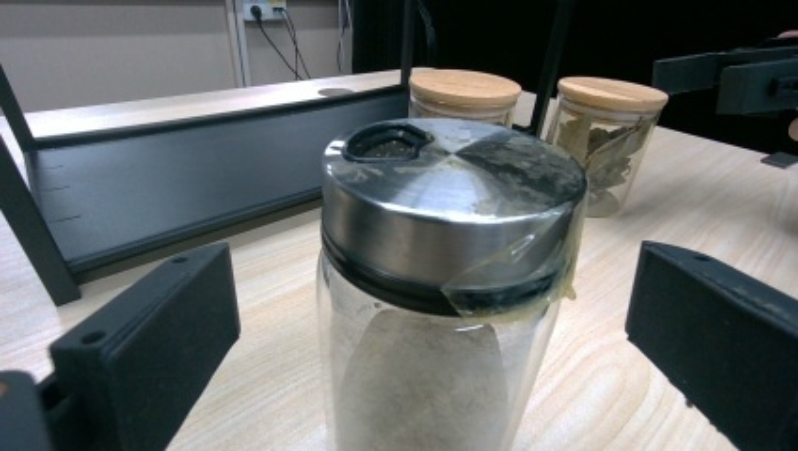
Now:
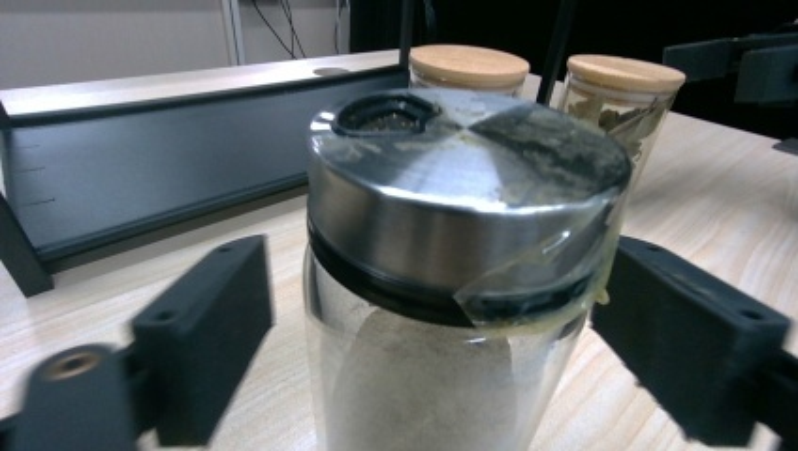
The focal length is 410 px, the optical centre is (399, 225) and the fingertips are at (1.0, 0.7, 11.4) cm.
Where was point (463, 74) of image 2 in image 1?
[459, 97]
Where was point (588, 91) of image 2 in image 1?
[577, 111]
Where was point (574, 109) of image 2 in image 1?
[565, 128]
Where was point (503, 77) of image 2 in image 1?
[496, 100]
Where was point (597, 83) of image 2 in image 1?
[586, 104]
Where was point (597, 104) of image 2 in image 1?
[586, 123]
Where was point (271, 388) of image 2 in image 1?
[283, 387]
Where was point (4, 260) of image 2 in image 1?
[38, 270]
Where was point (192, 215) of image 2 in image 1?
[209, 229]
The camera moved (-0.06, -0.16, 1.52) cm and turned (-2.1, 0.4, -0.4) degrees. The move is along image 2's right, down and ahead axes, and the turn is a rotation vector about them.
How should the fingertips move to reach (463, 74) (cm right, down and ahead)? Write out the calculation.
Match in image 1: (459, 97)
Lens distortion: small
Without the rotation = (459, 97) rotated by (2.1, -0.4, 0.4) degrees = (458, 81)
Disparity in y = 81 - 74 = 7 px, too small to triangulate
Depth by eye ≈ 21.6 cm
Right of the camera = (x - centre x) · depth / focal length = (463 - 399) · 21.6 / 410 = 3.4 cm
Down from the camera = (y - centre y) · depth / focal length = (74 - 225) · 21.6 / 410 = -8.0 cm
From the fingertips = (right, down, depth) - fingertips = (3.4, -8.0, 21.6) - (1.0, 0.7, 11.4) = (2.4, -8.7, 10.2) cm
Between the fingers? no
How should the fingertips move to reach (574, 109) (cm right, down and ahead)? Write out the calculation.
Match in image 1: (565, 128)
Lens distortion: small
Without the rotation = (565, 128) rotated by (2.1, -0.4, 0.4) degrees = (564, 113)
Disparity in x = 564 - 574 = -10 px
Pixels from centre = 564 - 399 = 165 px
Depth = (focal length · move right - pixels from centre · move ahead) / disparity = (410 · (-0.06) - 165 · 1.52) / (-10) = (-24.6 - 250.8) / (-10) = -275.4 / (-10) = 27.5 cm
Right of the camera = (x - centre x) · depth / focal length = (574 - 399) · 27.5 / 410 = 11.7 cm
Down from the camera = (y - centre y) · depth / focal length = (109 - 225) · 27.5 / 410 = -7.8 cm
From the fingertips = (right, down, depth) - fingertips = (11.7, -7.8, 27.5) - (1.0, 0.7, 11.4) = (10.7, -8.5, 16.1) cm
Between the fingers? no
